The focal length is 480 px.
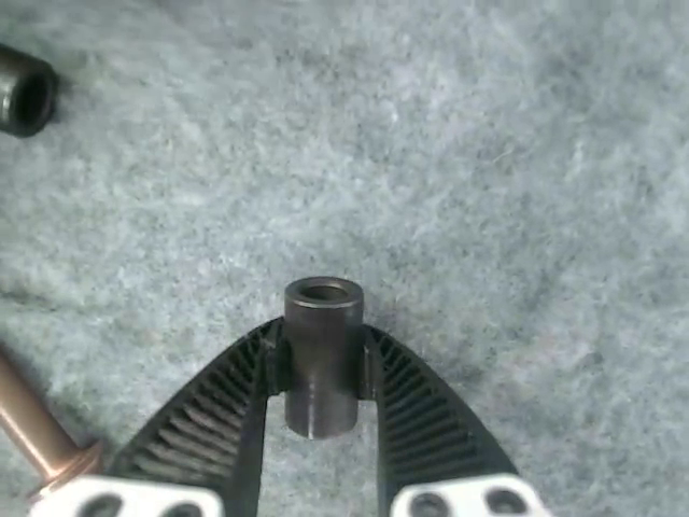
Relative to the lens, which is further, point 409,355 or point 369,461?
point 369,461

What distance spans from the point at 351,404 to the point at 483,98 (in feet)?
0.275

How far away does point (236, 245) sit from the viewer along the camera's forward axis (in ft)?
0.418

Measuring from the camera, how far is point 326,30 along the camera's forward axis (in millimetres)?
119

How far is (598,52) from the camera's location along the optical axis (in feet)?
0.401

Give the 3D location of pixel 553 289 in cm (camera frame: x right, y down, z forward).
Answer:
(5.5, 0.8, 13.3)

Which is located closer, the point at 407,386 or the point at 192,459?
the point at 192,459

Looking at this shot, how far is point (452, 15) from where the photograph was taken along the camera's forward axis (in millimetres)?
119

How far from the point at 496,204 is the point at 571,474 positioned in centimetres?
8.3

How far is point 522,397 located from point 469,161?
68mm

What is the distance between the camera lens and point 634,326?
0.136 m

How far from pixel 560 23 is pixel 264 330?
10.7cm

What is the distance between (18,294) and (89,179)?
3.6 centimetres

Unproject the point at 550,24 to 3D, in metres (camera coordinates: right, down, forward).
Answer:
(0.049, -0.058, 0.121)

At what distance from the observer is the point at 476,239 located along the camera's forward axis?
0.130 meters

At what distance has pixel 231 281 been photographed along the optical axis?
5.08 inches

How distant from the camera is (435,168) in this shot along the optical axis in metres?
0.126

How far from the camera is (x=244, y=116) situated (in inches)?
4.80

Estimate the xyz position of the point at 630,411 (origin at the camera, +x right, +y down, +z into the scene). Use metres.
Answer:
(0.080, 0.044, 0.141)

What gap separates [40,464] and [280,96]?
0.362 feet

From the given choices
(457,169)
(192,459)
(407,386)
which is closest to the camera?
(192,459)

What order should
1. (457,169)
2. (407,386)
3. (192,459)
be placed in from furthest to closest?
(457,169) > (407,386) > (192,459)

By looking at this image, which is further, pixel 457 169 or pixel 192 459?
pixel 457 169
